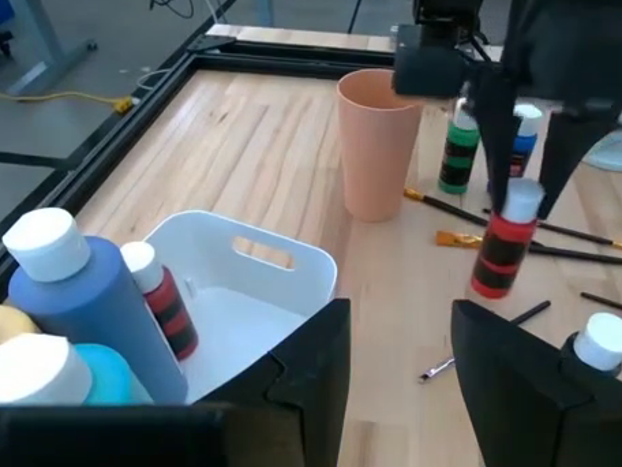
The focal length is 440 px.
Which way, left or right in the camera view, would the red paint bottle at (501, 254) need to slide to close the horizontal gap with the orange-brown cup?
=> left
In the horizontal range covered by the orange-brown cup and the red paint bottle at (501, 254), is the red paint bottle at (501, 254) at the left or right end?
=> right
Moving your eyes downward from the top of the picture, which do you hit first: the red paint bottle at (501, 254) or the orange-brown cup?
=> the orange-brown cup
